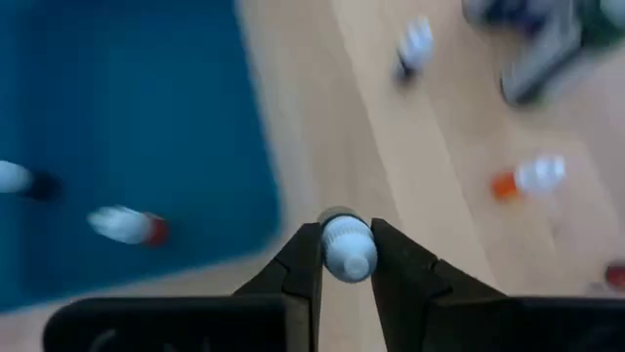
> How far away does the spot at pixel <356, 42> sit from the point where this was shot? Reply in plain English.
In this image, the depth of the spot at pixel <356, 42> is roughly 27.3 cm.
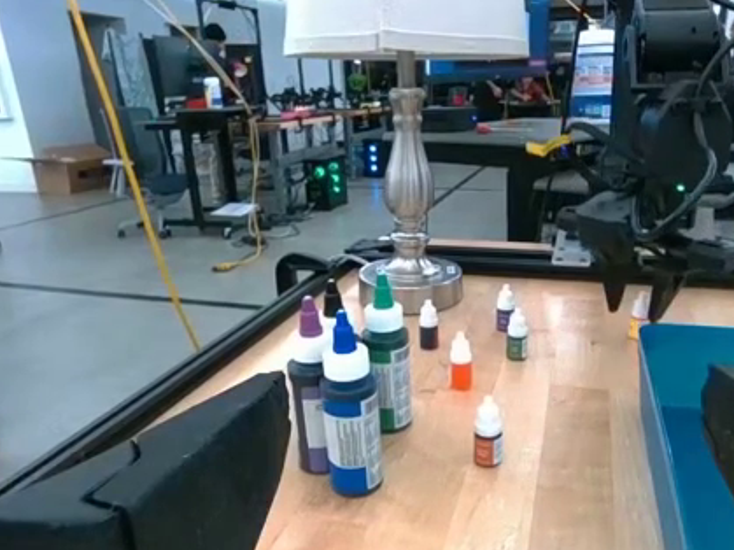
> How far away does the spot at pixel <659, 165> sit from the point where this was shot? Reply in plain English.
In this image, the depth of the spot at pixel <659, 165> is roughly 38.8 cm.
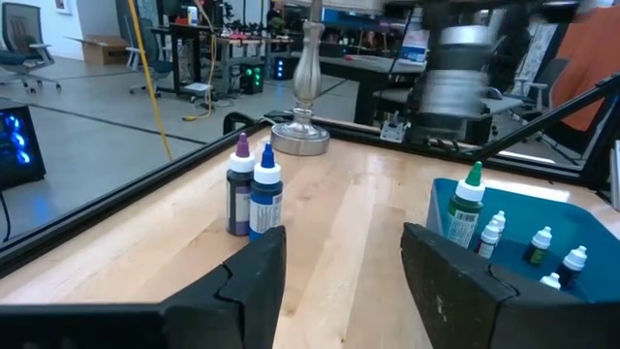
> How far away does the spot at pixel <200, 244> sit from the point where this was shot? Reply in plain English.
In this image, the depth of the spot at pixel <200, 244> is roughly 34.5 cm.
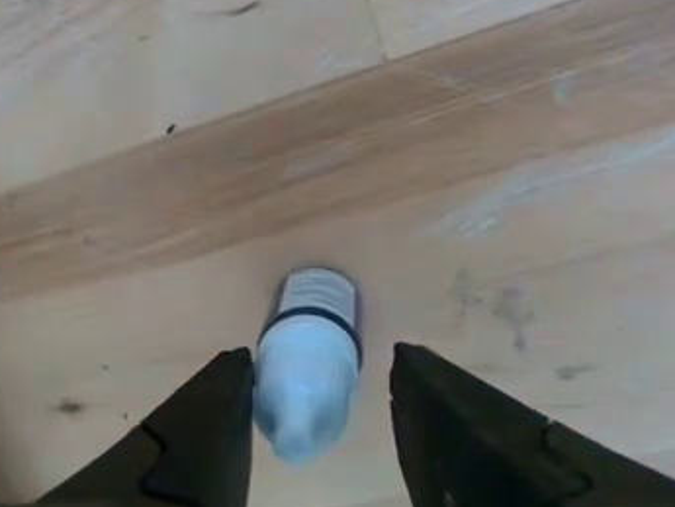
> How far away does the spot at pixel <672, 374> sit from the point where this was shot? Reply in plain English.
In this image, the depth of the spot at pixel <672, 374> is roughly 13.6 cm.
